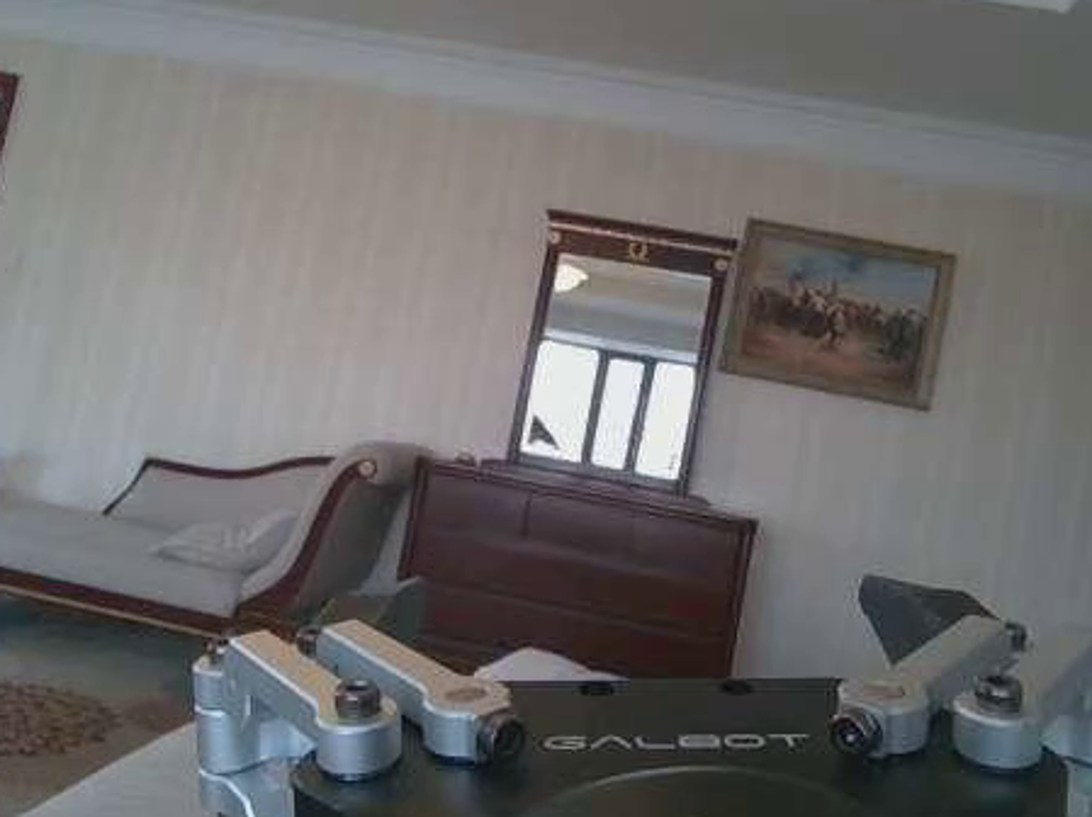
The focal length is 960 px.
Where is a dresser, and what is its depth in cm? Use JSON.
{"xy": [580, 572], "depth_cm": 318.2}
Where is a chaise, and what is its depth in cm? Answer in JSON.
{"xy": [105, 536], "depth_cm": 325.9}
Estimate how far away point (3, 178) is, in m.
3.926
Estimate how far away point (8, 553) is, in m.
3.040
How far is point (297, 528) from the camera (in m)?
3.014
